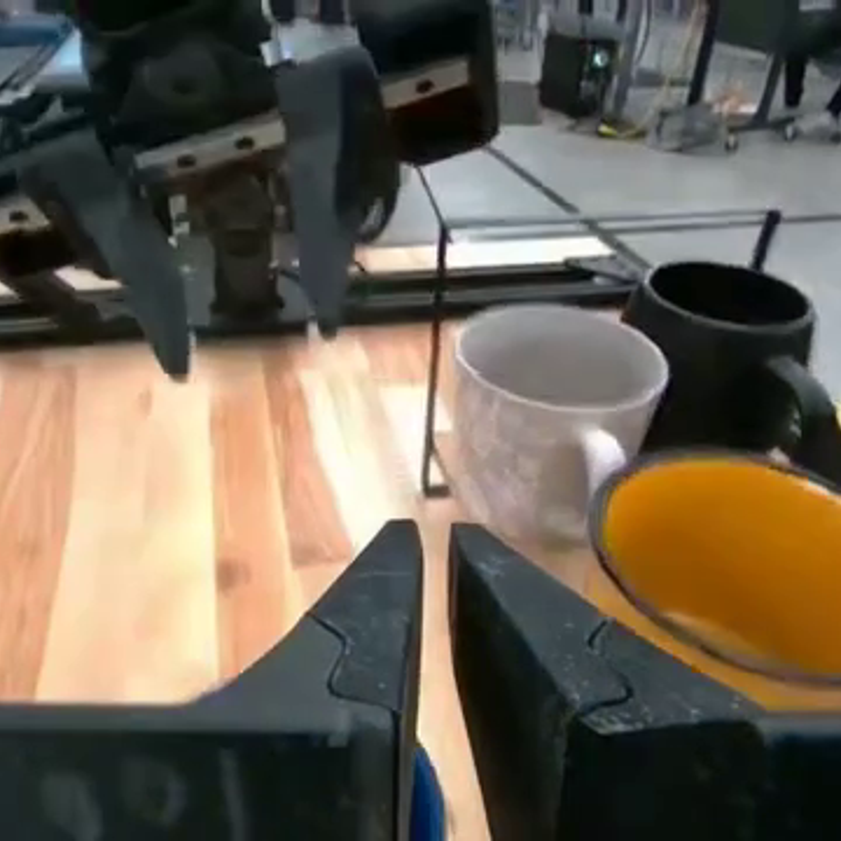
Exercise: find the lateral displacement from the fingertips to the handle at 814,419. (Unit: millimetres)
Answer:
right: 186
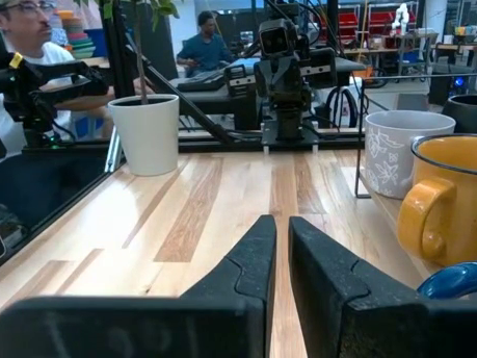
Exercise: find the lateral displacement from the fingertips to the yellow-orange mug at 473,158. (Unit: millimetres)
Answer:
right: 203
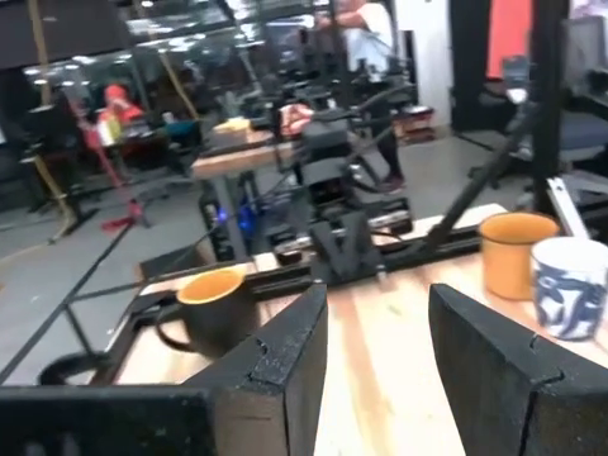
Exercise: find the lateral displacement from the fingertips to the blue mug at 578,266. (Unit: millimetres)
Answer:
right: 251
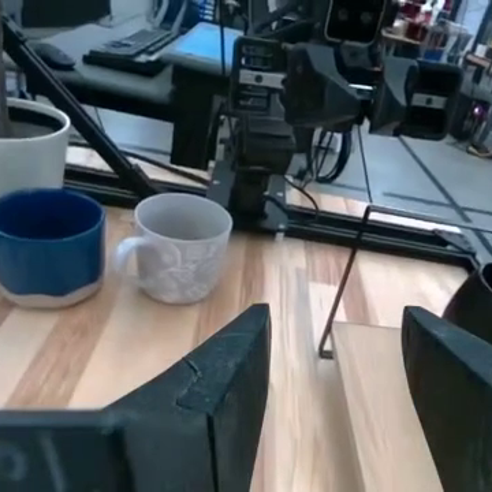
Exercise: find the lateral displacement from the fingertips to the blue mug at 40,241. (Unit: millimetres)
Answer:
left: 257
